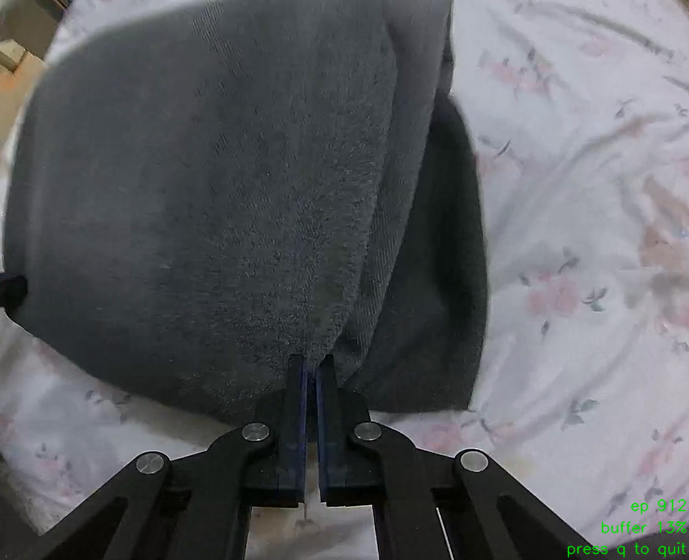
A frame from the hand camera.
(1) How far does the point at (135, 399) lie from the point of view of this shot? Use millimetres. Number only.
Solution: 163
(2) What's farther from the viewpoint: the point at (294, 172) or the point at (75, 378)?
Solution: point at (75, 378)
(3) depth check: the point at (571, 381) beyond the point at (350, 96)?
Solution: Yep
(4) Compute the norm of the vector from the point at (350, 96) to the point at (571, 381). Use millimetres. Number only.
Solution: 168
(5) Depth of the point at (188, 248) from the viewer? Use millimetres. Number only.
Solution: 135
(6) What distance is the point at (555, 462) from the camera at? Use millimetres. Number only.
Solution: 135
